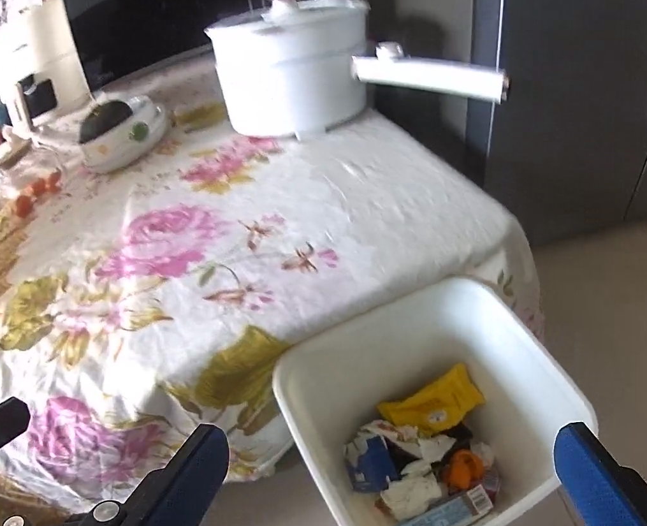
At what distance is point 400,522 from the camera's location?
368 mm

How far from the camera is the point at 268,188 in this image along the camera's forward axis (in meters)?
0.462

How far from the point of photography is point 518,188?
582mm

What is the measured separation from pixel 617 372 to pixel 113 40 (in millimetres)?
1076

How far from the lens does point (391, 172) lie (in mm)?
448

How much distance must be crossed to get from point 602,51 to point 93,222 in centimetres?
78.7

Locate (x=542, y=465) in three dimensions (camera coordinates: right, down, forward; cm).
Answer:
(21.9, 20.4, 31.5)

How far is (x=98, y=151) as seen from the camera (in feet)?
1.845

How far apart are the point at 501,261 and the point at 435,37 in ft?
1.456

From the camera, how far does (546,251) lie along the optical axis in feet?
2.359

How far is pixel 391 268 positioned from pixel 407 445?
0.224m

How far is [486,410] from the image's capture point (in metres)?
0.422

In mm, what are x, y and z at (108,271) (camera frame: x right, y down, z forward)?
(-254, 2, 414)

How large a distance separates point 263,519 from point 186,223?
0.409 m

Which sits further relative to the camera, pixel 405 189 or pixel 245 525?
pixel 245 525

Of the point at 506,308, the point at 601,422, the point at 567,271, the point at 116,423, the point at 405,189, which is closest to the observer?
the point at 116,423

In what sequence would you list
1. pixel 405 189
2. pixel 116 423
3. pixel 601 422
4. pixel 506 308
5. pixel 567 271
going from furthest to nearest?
pixel 567 271, pixel 601 422, pixel 405 189, pixel 506 308, pixel 116 423

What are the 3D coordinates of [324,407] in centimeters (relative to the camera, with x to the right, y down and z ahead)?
(-0.1, 15.9, 41.6)

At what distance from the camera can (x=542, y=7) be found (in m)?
0.375

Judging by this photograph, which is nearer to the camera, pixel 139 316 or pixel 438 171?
pixel 139 316

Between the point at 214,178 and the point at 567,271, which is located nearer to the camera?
the point at 214,178

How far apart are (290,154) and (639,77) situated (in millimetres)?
592

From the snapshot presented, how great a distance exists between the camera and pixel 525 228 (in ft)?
2.136
